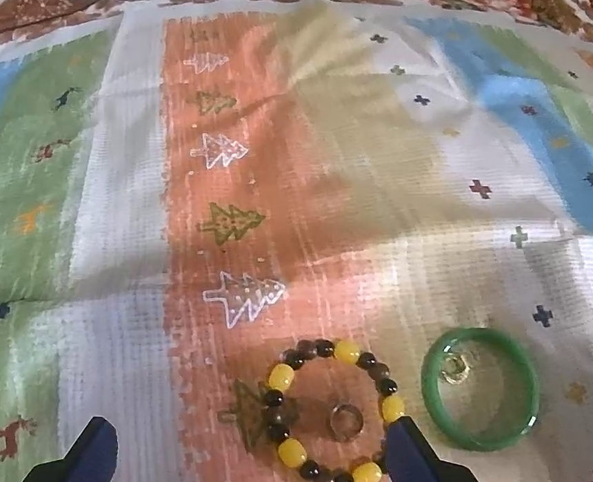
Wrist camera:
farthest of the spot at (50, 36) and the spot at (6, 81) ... The spot at (50, 36)
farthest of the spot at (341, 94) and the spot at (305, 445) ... The spot at (341, 94)
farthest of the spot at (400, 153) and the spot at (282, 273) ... The spot at (400, 153)
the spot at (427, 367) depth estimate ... 22.1 centimetres
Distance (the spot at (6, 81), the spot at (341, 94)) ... 38.1 centimetres
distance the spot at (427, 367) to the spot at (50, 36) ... 58.4 centimetres
